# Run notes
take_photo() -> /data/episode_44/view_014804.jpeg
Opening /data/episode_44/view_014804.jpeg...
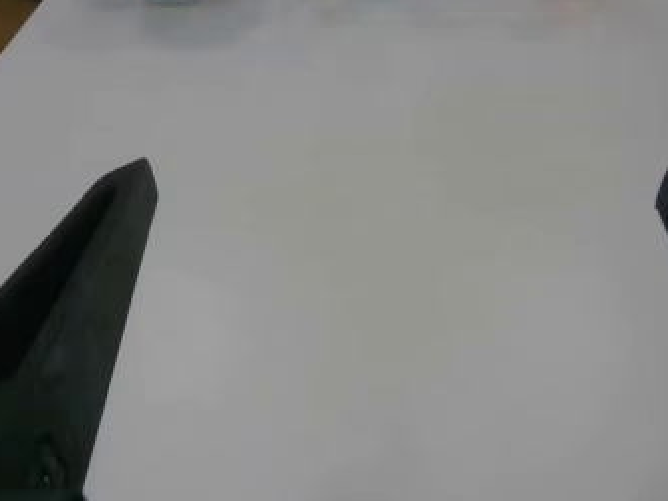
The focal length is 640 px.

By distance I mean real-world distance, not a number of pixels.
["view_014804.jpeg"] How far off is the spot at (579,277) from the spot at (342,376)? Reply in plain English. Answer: About 11.8 cm apart.
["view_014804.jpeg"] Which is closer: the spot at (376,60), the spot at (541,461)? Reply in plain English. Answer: It looks like the spot at (541,461) is nearer.
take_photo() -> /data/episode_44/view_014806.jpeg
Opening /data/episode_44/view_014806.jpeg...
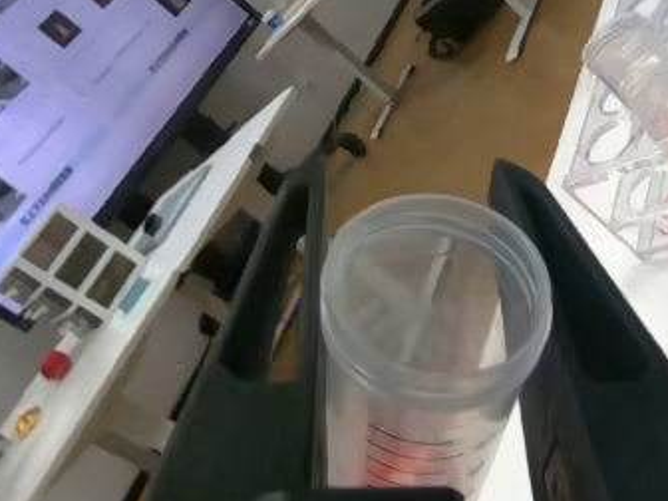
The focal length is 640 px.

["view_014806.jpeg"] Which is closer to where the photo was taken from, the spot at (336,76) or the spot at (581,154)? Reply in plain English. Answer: The spot at (581,154) sits closer.
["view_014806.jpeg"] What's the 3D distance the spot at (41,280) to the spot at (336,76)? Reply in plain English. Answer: It comes to 277.6 cm.
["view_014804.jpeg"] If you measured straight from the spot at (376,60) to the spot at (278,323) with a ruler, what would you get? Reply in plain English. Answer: About 21.7 cm apart.
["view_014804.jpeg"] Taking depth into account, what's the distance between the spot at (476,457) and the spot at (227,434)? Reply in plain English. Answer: I'd say 9.1 cm.
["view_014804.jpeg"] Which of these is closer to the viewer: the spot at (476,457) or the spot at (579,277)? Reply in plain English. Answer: The nearer one is the spot at (476,457).
